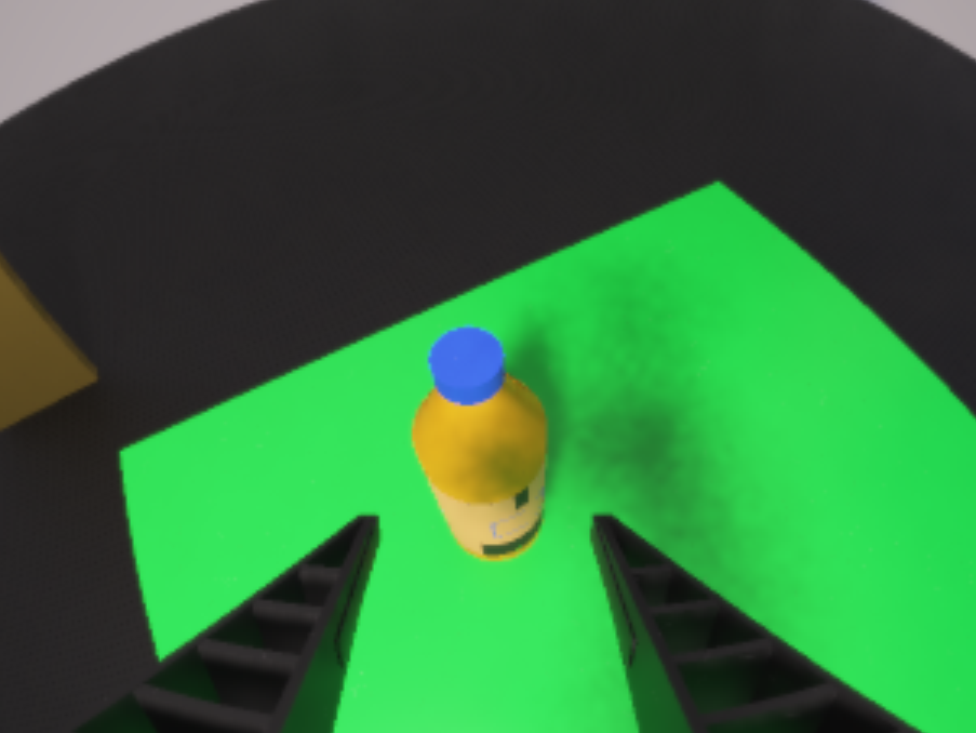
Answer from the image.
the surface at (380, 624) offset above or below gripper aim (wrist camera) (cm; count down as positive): +20.6
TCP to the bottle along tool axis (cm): 12.2
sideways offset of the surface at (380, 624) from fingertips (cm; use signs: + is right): -7.1
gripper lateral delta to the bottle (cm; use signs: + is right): -0.2
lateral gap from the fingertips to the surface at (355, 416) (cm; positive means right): -10.6
